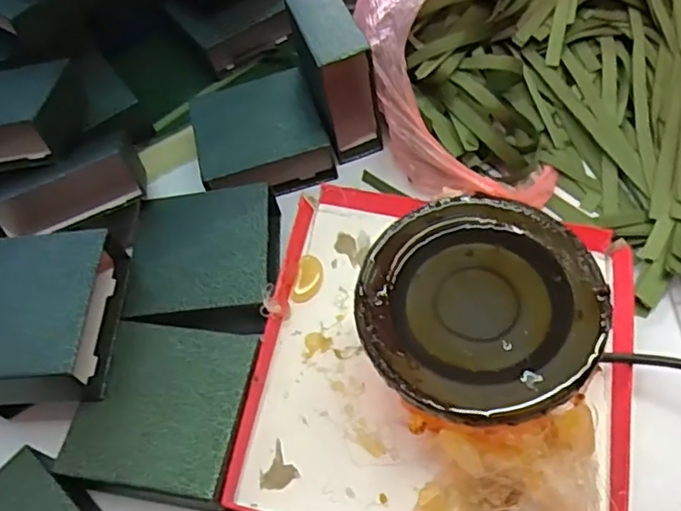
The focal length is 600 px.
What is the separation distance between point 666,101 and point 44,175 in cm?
43.4

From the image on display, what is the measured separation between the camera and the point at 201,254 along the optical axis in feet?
1.263

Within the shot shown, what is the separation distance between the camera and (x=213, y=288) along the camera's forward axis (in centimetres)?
36.5

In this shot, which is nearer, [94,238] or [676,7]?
[94,238]

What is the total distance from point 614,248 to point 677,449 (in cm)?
11.9

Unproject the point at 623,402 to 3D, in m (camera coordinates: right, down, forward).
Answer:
(0.149, 0.077, 0.318)

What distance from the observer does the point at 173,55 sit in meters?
0.552

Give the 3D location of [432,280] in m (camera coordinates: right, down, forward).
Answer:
(0.046, 0.013, 0.303)

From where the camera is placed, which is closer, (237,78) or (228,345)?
(228,345)

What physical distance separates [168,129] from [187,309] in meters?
0.213

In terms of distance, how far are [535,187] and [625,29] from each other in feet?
0.488

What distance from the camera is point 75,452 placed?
321mm

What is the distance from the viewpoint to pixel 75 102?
1.536 ft

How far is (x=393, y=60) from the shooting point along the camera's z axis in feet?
1.374

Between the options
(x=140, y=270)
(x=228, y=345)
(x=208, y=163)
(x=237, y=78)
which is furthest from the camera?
(x=237, y=78)

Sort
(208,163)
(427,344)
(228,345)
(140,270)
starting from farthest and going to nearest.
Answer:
(208,163)
(140,270)
(228,345)
(427,344)

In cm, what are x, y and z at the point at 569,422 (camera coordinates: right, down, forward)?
(11.3, 8.2, 29.9)

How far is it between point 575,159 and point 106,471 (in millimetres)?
355

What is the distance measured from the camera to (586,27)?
0.444 metres

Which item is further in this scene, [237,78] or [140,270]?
[237,78]

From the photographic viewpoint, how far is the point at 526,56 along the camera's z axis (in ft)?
1.475

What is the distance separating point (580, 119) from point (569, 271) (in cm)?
18.1

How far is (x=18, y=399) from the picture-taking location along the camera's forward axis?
1.161ft
